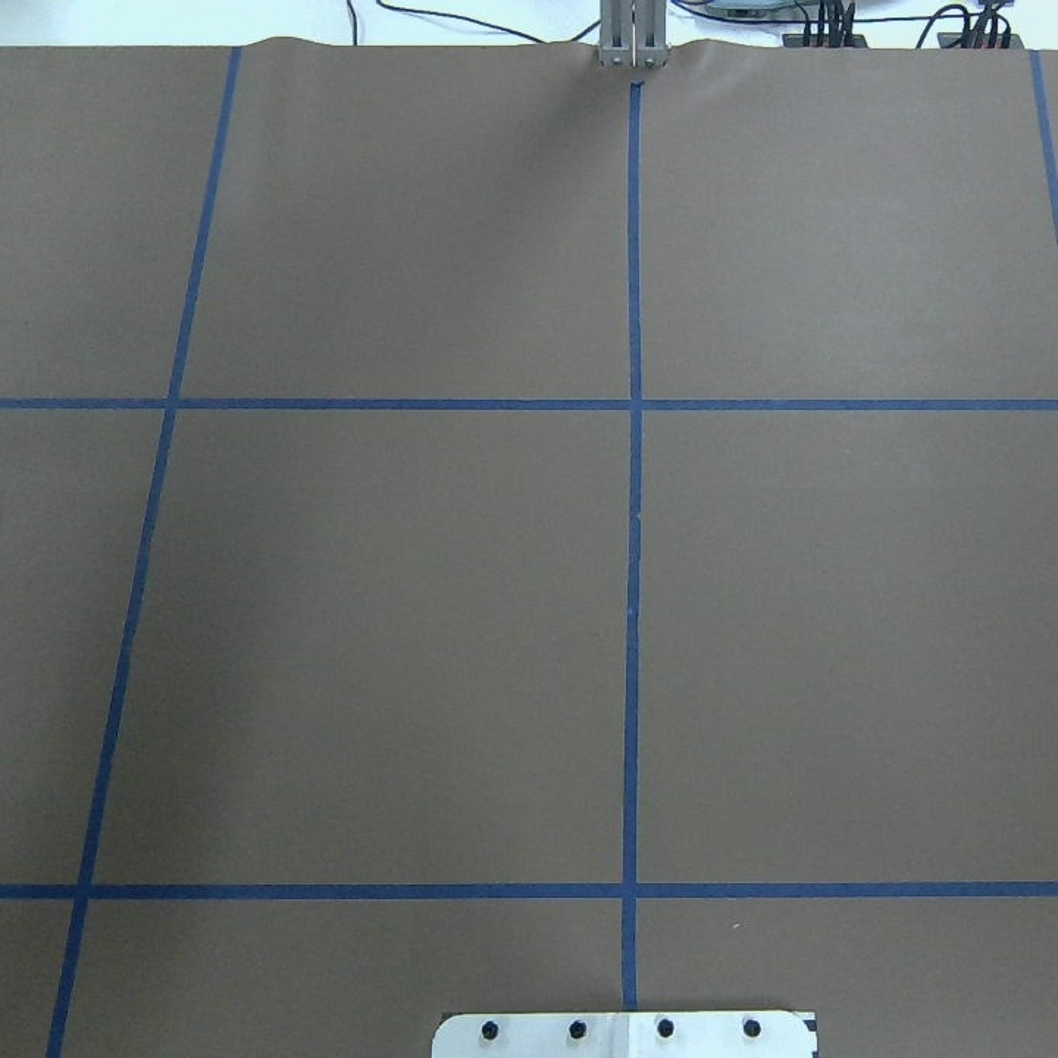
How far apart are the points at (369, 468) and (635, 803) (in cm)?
36.5
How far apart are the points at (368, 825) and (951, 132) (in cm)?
83.9
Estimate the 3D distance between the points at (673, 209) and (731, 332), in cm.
14.6
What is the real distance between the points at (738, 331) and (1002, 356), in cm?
24.2
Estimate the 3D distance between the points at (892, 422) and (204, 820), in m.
0.65
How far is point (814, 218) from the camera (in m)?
0.98
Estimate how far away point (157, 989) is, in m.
0.73
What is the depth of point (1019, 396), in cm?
90.7
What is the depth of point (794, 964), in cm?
73.9
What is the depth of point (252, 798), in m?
0.78
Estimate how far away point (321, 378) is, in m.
0.91
